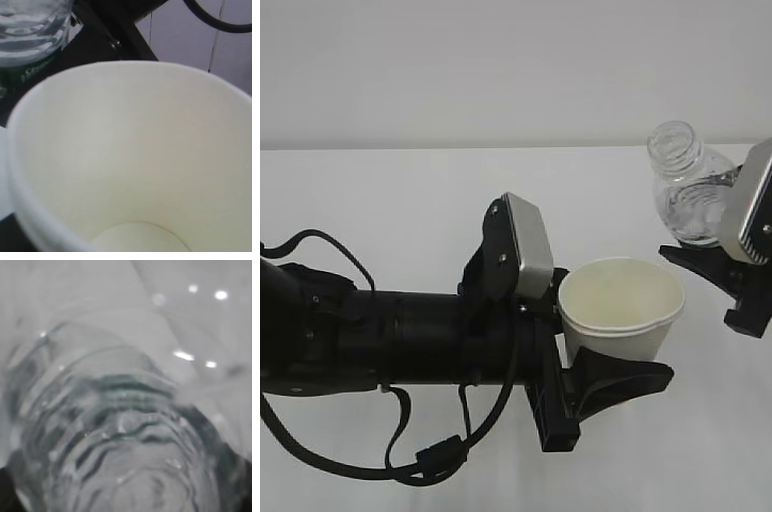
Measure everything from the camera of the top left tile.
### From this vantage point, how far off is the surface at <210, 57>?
Depth: 5.9 feet.

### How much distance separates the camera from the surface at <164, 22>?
Depth: 5.3 feet.

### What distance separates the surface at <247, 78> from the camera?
Roughly 6.4 feet from the viewpoint.

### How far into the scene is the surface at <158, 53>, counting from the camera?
Estimated at 5.8 feet.

